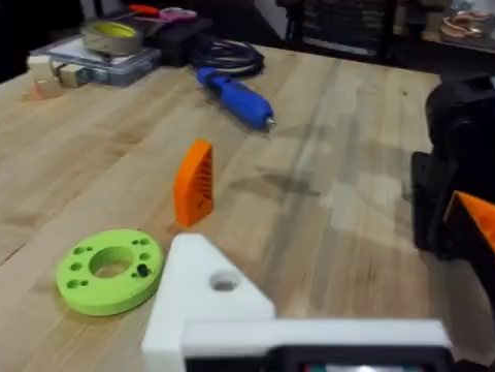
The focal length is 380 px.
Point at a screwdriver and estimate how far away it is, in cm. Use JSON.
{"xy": [241, 101], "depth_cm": 58.3}
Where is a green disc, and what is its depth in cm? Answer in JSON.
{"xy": [108, 269], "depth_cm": 35.2}
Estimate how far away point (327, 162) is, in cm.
52.9
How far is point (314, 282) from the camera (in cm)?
36.1
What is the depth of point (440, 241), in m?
0.381
